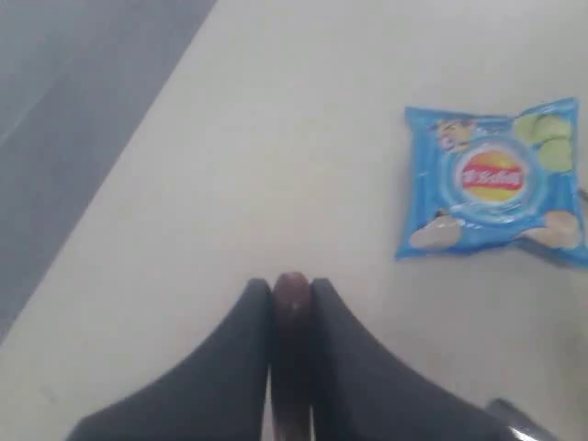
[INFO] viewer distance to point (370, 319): 32 centimeters
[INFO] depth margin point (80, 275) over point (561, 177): 9 centimeters
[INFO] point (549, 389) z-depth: 28 centimeters
